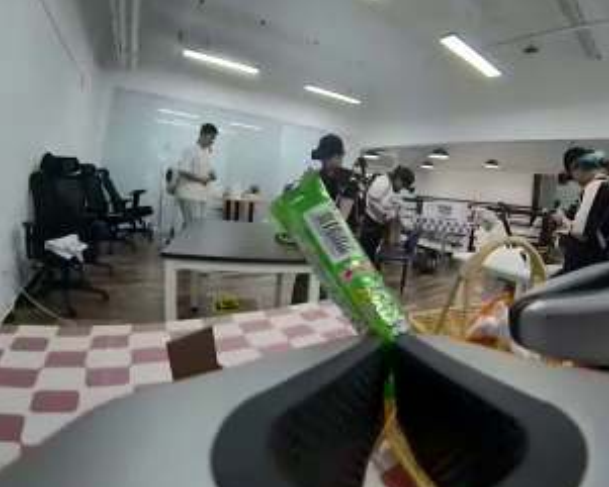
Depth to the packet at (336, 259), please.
0.4 feet

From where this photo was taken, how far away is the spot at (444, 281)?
11.9 feet

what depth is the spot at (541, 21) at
7.6 feet

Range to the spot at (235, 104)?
16.9 feet

